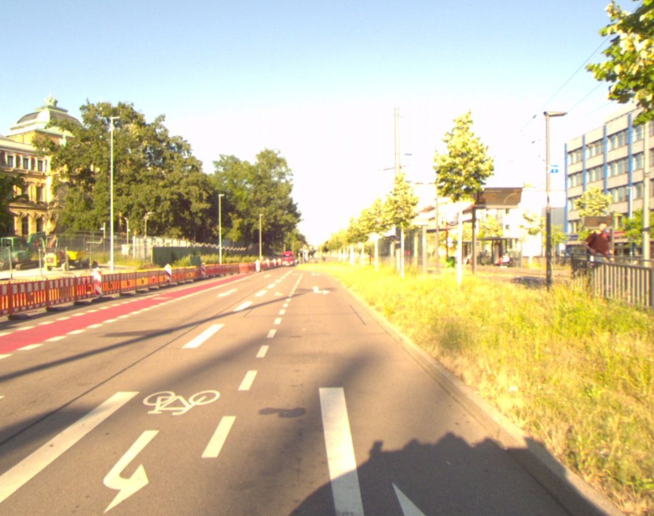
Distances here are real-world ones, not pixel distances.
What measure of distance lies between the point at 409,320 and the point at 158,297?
14523 millimetres

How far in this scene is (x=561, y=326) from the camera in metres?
8.72

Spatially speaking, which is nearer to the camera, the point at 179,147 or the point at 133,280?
the point at 133,280

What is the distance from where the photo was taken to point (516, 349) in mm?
7823

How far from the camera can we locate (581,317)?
8.51 meters

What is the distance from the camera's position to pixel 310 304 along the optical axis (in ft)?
56.0

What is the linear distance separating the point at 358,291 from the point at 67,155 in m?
60.0

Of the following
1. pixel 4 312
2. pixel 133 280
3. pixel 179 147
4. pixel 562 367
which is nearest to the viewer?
pixel 562 367

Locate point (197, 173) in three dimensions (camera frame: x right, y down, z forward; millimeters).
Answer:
(-18092, -11570, 69832)

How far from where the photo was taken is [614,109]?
235 inches

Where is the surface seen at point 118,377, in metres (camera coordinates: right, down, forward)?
(-3.04, 1.73, 7.26)

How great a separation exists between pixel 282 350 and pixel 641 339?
5508 mm

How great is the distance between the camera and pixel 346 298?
62.1 feet

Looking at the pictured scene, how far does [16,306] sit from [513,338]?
13861 mm

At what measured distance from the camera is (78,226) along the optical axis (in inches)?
2918

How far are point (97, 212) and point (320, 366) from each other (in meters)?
70.7

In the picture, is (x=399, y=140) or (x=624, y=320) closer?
(x=624, y=320)

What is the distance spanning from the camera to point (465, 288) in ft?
51.1

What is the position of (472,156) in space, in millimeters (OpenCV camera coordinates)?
(4246, -2979, 15436)

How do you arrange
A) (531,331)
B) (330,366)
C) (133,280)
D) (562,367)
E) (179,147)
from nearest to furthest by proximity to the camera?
(562,367) < (330,366) < (531,331) < (133,280) < (179,147)

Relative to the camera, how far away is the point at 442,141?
1624 cm

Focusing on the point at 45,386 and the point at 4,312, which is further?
the point at 4,312

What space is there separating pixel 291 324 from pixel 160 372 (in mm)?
5108
